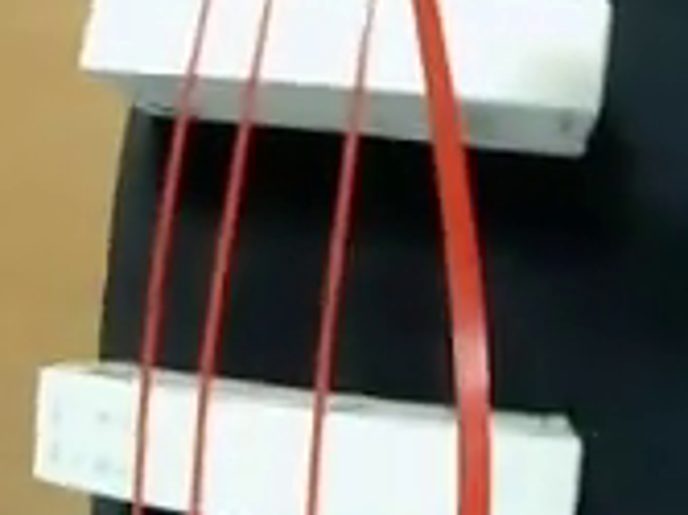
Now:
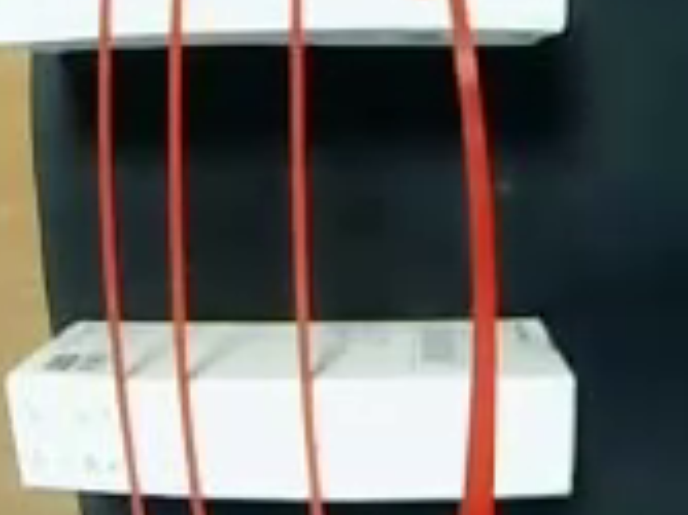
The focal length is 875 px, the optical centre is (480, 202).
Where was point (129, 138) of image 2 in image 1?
[197, 194]
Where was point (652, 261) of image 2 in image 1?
[684, 372]
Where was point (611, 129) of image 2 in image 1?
[652, 240]
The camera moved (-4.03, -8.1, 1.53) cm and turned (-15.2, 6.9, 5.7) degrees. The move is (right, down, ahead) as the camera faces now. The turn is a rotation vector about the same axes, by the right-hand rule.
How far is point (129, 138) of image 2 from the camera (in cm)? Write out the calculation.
Match in image 1: (197, 194)
Lens distortion: too large to triangulate
Depth by eye ≈ 47.4 cm
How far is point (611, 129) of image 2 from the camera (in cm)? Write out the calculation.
Match in image 1: (652, 240)
Lens distortion: small
Without the rotation = (652, 240) rotated by (15.2, -6.9, -5.7) degrees = (538, -6)
Shift in y = -6 − 129 = -135 px
Pixels from centre = -6 − 202 = -208 px
Depth = (focal length × move down − pixels from centre × move ahead) ÷ shift = (875 × (-8.1) − (-208) × 1.53) ÷ (-135) = (-7087.5 − (-318.24)) ÷ (-135) = -6769.26 ÷ (-135) = 50.1 cm
